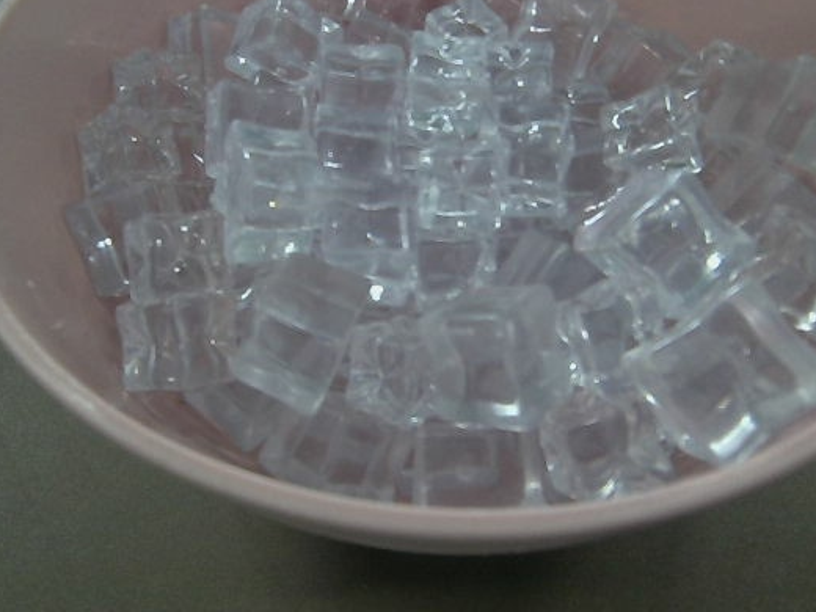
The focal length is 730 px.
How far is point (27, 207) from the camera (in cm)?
15.8
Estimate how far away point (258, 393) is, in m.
0.148
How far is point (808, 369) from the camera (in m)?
0.121
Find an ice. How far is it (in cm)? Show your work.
Position in the image: (495, 344)
Opposite edges: (486, 290), (508, 429)
Apparent span = sqrt((508 - 486)^2 + (429 - 290)^2) = 141 px
Physical span: about 2.8 cm
Distance = focal length * physical span / apparent span = 730 * 2.8 / 141 = 14.5 cm
